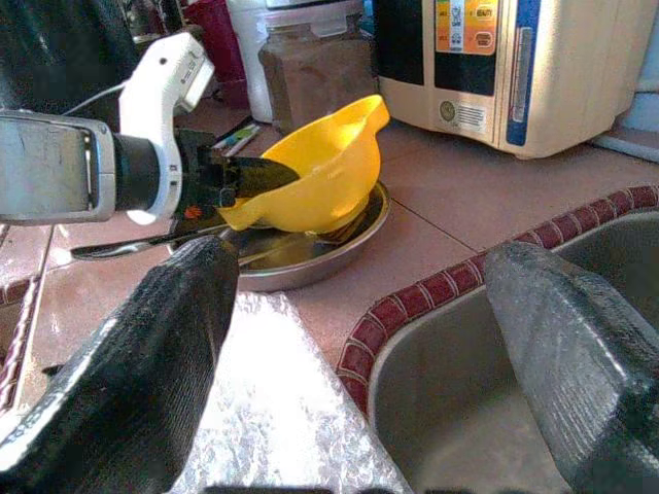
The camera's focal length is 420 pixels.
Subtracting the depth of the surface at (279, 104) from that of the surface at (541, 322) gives -40 centimetres.
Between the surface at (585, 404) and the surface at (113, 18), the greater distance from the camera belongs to the surface at (113, 18).
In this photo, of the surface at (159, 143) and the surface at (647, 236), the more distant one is the surface at (647, 236).
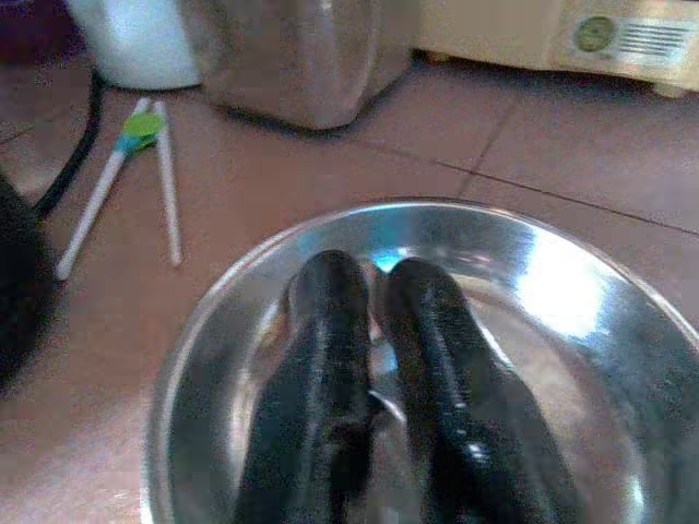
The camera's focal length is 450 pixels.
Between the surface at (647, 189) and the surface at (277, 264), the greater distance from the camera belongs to the surface at (647, 189).
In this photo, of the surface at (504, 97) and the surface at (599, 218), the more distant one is the surface at (504, 97).
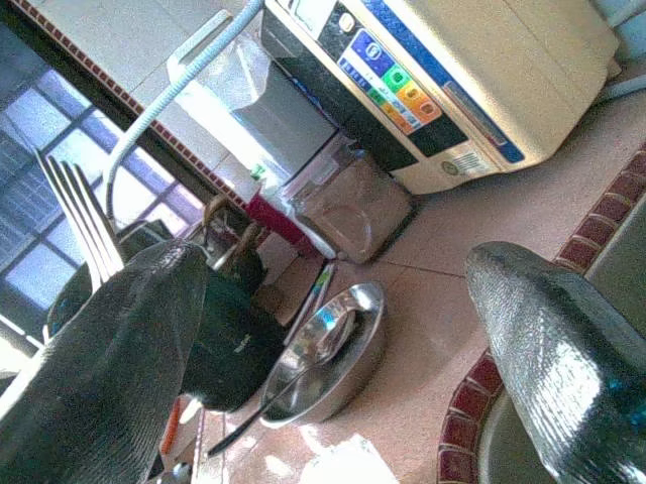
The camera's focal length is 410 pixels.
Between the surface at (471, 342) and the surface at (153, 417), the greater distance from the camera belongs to the surface at (471, 342).
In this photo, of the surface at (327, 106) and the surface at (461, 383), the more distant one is the surface at (327, 106).
